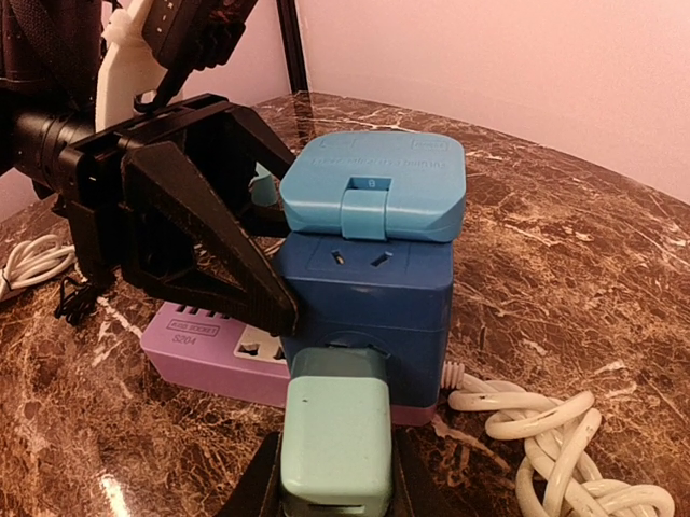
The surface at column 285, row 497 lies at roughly 6.9 cm from the camera.
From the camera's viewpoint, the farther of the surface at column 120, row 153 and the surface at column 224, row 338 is the surface at column 224, row 338.
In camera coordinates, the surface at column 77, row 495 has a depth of 13.4 cm.
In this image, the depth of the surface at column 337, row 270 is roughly 11.1 cm.
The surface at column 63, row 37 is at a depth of 11.9 cm.
